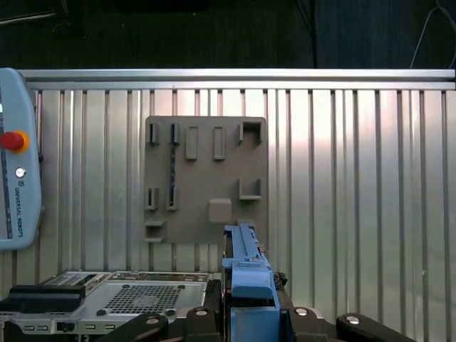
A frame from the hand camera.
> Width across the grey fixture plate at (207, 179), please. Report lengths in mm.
211 mm
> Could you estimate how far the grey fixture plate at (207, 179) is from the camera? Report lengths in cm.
47.8 cm
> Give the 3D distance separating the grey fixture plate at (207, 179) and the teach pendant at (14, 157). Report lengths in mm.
310 mm
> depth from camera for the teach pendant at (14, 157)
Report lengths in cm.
44.5 cm
